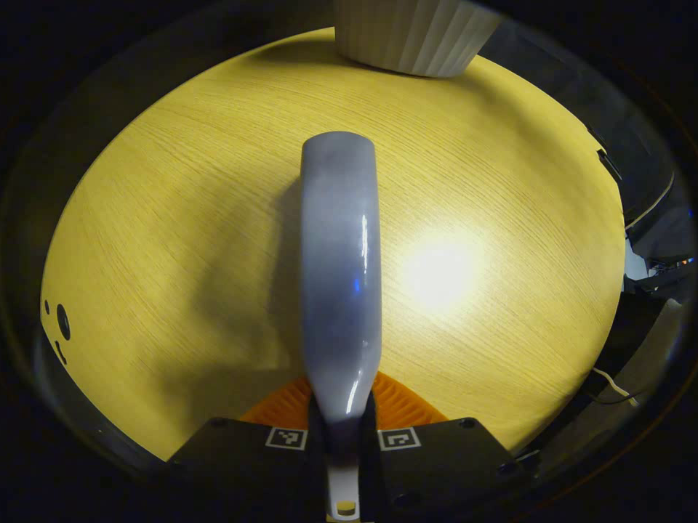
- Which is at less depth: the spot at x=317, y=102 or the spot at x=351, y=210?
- The spot at x=351, y=210.
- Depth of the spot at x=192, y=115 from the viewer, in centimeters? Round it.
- About 12 cm.
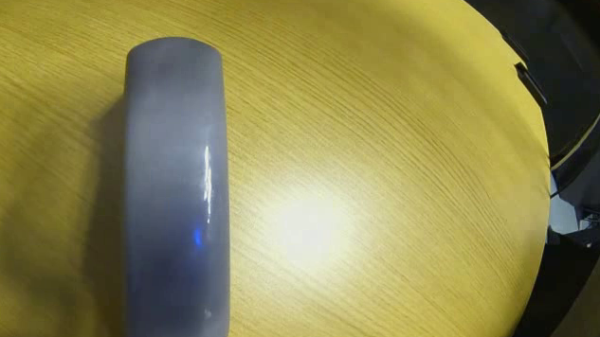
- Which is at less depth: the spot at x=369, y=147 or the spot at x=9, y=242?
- The spot at x=9, y=242.
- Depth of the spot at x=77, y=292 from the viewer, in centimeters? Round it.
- About 8 cm.
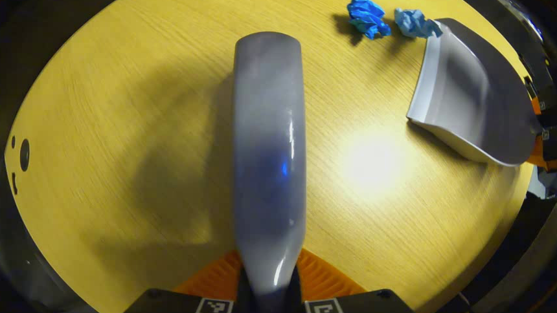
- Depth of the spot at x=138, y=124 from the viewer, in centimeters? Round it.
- About 15 cm.
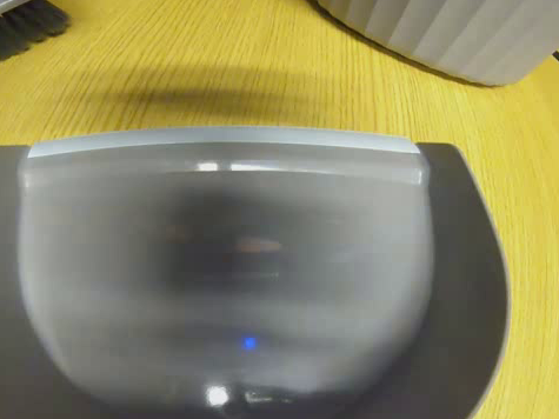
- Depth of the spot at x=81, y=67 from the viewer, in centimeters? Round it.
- About 20 cm.
